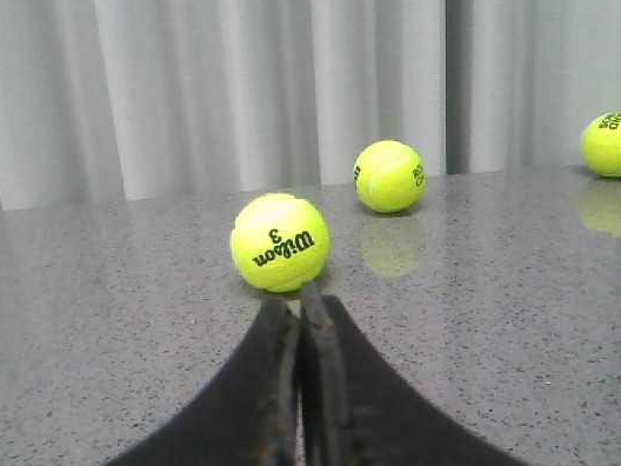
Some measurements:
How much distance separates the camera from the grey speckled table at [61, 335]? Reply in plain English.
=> The camera depth at the grey speckled table at [61, 335] is 0.371 meters.
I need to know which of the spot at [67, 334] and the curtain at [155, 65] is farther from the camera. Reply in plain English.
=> Of the spot at [67, 334] and the curtain at [155, 65], the more remote from the camera is the curtain at [155, 65].
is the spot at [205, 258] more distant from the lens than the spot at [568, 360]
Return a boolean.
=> True
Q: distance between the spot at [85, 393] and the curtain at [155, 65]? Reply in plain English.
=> From the spot at [85, 393] to the curtain at [155, 65] it is 0.424 meters.
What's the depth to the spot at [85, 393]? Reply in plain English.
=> The spot at [85, 393] lies at roughly 0.308 meters from the camera.
